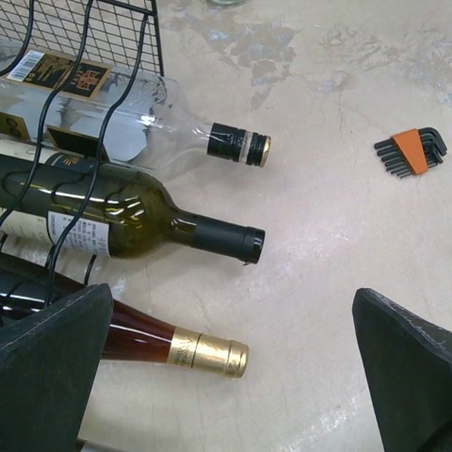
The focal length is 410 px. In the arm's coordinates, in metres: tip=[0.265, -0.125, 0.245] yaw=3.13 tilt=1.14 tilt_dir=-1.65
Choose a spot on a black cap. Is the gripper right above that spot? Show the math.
Black cap: pixel (226, 142)
Where the gripper would land: (207, 330)
Offset right in the image ≈ 0.008 m
Offset up in the image ≈ 0.151 m
Image right, in the arm's axes = (cos(yaw), sin(yaw)) = (cos(3.13), sin(3.13)) = (-1.000, 0.012)
Image up, in the arm's axes = (-sin(yaw), cos(yaw)) = (-0.012, -1.000)
Move = offset right × image right + offset up × image up = 0.008 × (-1.000, 0.012) + 0.151 × (-0.012, -1.000) = (-0.010, -0.151) m
Goal = tip + move = (0.265, -0.125) + (-0.010, -0.151) = (0.255, -0.276) m
Distance to move = √((-0.010)² + (-0.151)²) = 0.151 m
Lined up (within 0.02 m)? 0.151 ≥ 0.02, so no
